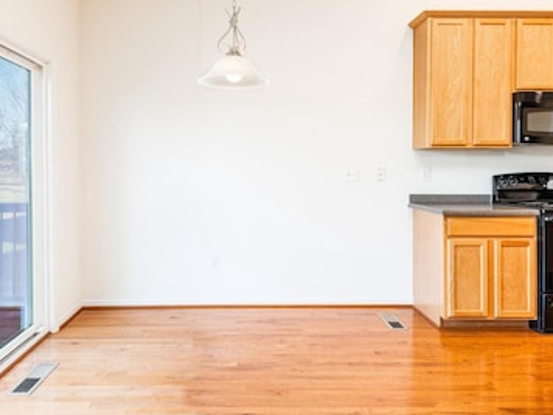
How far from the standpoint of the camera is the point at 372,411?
2.62m

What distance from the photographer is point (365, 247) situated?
175 inches

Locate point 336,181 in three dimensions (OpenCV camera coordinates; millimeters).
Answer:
(515, -241, 4376)

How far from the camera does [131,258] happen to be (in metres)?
4.35

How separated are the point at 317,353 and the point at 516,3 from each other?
3400 mm

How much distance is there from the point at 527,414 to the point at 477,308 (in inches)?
51.4

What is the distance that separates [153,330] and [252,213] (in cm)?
128

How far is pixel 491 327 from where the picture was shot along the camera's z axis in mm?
4001

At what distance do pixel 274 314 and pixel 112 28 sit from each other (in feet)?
9.31

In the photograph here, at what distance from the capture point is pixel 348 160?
4364 millimetres

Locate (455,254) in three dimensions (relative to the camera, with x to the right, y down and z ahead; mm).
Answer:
(1343, 340, 3859)

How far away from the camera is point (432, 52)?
3.95 meters

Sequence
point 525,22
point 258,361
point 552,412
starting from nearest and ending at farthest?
point 552,412 → point 258,361 → point 525,22

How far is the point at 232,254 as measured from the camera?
4.40 meters

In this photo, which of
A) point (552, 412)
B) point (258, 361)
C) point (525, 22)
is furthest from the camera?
point (525, 22)

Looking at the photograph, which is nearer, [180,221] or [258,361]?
[258,361]

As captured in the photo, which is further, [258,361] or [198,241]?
[198,241]

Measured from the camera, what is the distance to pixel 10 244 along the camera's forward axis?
3.22 metres

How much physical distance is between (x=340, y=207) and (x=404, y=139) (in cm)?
82

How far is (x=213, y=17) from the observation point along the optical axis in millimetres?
4202

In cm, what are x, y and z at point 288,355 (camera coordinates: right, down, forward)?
(7, 96, 336)

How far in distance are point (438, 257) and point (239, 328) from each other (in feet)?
5.34
